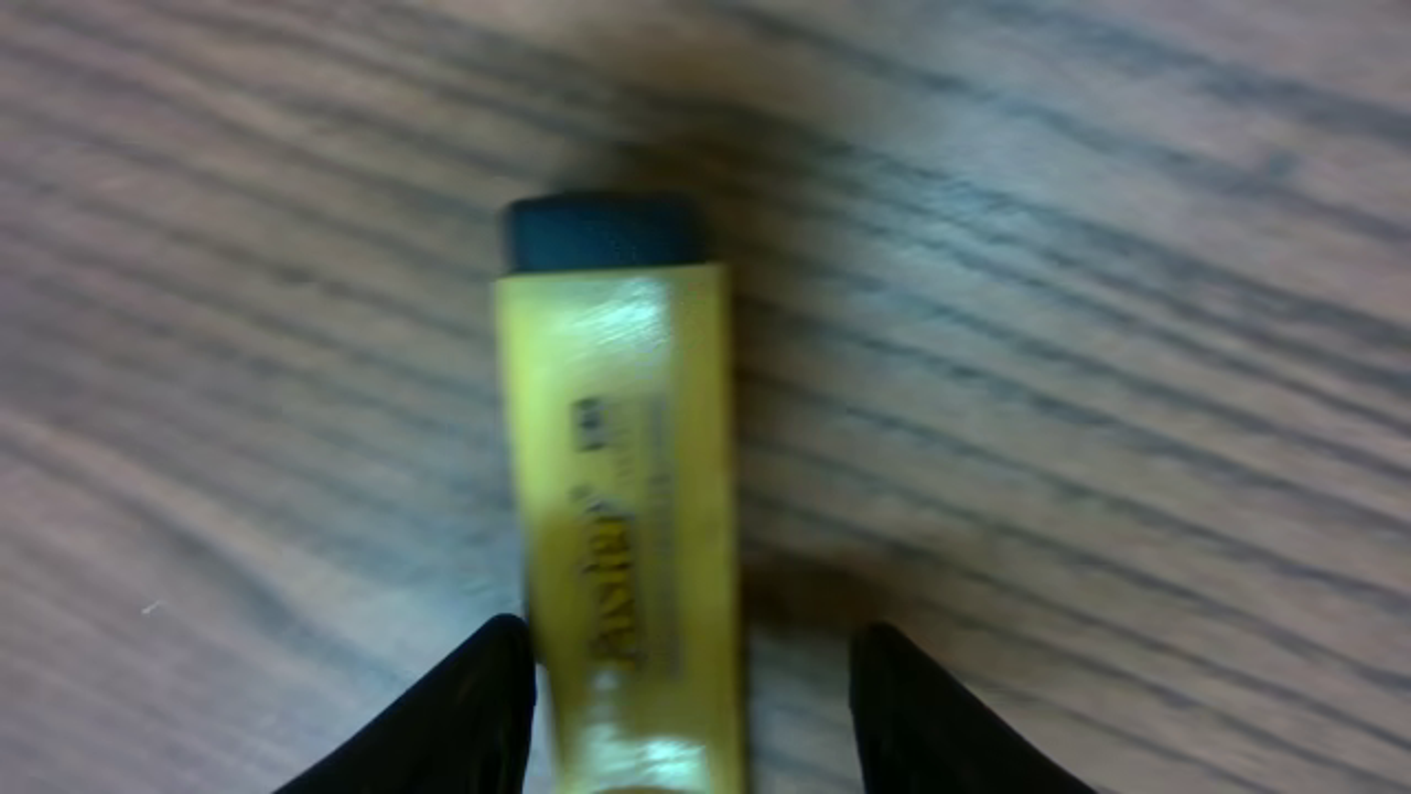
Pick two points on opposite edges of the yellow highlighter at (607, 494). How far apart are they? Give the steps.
Actual span ~ 2.4 cm
Endpoints: (519, 498), (731, 490)
Span in pixels = sqrt((731 - 519)**2 + (498 - 490)**2) = 212 px
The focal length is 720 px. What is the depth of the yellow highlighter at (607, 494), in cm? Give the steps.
Depth = focal length * actual span / span in pixels = 720 * 2.4 / 212 = 8.2 cm
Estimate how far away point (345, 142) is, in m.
0.09
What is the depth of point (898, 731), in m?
0.07
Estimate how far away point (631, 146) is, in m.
0.09
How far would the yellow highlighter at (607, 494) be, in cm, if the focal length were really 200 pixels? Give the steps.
Depth = focal length * actual span / span in pixels = 200 * 2.4 / 212 = 2.3 cm
